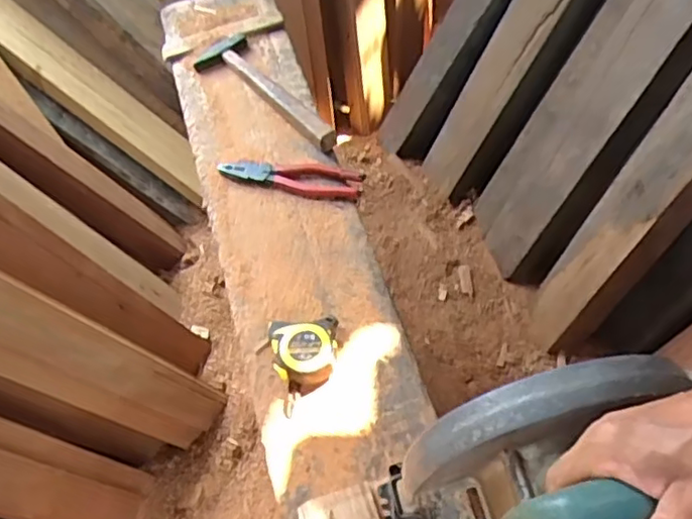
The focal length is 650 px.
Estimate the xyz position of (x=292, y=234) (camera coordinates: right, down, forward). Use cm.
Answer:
(-6.6, -3.0, 79.6)

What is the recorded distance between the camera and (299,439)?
66.0 centimetres

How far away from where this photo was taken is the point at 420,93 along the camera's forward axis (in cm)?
139.5

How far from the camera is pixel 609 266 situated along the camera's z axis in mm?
1068

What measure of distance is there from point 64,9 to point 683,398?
124.9 centimetres

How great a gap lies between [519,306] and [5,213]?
37.77 inches

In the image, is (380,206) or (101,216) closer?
(101,216)

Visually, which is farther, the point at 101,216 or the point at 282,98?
the point at 101,216

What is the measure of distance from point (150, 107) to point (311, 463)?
94.4cm

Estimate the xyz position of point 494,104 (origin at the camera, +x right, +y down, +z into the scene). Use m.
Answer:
(0.296, -0.308, 1.287)

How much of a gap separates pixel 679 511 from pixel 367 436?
0.365 metres

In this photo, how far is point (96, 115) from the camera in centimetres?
123.2

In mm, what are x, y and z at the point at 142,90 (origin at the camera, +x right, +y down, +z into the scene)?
(-418, -348, 1332)

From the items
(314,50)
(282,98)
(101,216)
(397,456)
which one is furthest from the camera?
(314,50)

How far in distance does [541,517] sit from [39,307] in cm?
63.3

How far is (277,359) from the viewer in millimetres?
672

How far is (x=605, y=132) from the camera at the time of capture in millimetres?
1079

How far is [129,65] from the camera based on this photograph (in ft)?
4.264

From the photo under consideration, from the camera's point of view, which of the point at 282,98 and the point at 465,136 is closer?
the point at 282,98

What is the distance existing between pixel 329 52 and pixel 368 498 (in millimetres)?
1052

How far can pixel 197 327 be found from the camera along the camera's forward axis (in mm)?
1178

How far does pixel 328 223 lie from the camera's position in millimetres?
791

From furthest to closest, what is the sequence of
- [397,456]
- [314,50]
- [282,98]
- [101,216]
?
[314,50] → [101,216] → [282,98] → [397,456]
